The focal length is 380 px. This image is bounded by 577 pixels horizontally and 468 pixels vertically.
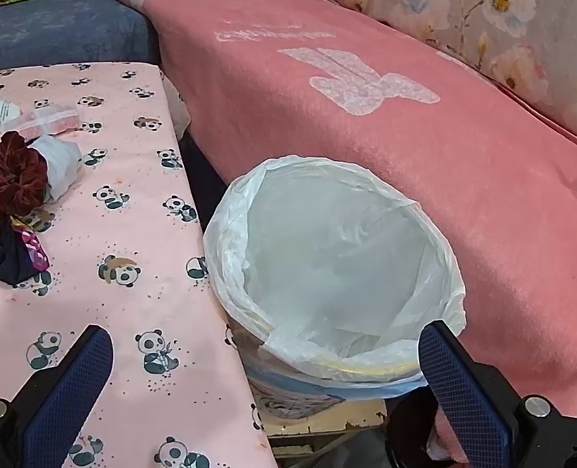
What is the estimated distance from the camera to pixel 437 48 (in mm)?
968

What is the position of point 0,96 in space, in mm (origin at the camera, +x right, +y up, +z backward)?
(-415, 199, -407)

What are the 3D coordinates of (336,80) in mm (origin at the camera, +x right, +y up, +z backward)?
(77, 240, -559)

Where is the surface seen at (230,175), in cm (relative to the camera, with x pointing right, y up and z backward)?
(-10.1, 10.4, -65.8)

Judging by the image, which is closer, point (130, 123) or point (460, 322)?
point (460, 322)

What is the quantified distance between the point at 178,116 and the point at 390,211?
47.1 cm

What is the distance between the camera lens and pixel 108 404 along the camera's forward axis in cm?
21.3

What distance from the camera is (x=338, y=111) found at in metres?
0.493

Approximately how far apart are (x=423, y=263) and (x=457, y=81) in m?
0.574

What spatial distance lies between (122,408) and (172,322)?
0.254 feet

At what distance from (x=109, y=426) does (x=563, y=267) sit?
1.682 feet

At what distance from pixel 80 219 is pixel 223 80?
0.389 metres

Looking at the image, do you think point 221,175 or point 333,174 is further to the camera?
point 221,175

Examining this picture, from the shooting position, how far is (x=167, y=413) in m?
0.222

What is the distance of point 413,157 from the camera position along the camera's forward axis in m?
0.464

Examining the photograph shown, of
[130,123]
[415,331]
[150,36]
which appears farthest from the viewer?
[150,36]

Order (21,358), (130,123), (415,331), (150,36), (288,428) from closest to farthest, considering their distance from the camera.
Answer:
(21,358)
(415,331)
(130,123)
(288,428)
(150,36)

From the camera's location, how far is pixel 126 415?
21.3cm

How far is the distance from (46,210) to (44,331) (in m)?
0.129

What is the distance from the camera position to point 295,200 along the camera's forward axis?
0.445 m

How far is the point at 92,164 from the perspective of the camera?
0.364 m

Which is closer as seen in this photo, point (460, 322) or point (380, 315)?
point (460, 322)

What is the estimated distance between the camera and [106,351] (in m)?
0.102
